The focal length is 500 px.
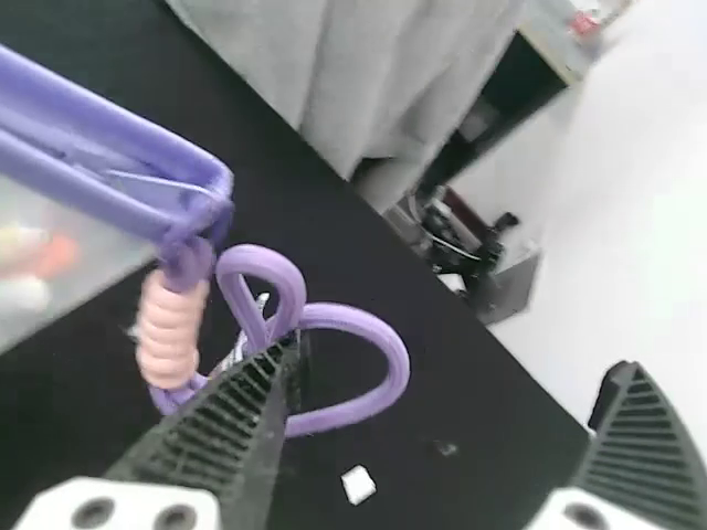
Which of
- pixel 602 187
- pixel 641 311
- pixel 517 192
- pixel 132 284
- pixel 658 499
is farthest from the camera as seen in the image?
pixel 517 192

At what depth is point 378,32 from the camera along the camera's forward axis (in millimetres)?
549

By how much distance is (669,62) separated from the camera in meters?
1.418

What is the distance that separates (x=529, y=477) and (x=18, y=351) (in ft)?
1.533

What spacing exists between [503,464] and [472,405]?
62mm

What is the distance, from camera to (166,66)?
512 mm

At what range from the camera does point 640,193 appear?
121.8 cm

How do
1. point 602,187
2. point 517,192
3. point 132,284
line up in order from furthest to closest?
point 517,192 → point 602,187 → point 132,284

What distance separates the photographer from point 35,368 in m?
0.327

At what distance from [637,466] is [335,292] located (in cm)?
41.1

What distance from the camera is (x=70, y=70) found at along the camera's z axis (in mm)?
447

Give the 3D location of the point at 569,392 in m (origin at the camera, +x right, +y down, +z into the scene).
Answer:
(0.394, 0.235, 0.893)

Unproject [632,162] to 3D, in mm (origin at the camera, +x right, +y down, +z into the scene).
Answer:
(755, -257, 1333)

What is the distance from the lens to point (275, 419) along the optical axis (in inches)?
4.03

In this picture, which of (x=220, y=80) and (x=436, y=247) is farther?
(x=436, y=247)

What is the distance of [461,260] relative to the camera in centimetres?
146.8

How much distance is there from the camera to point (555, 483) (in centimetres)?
52.5

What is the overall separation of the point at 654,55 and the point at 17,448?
1768 mm

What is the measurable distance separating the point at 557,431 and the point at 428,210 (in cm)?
107.4

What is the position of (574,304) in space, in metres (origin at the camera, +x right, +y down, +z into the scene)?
(0.494, 0.096, 1.093)

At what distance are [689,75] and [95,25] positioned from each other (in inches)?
57.67
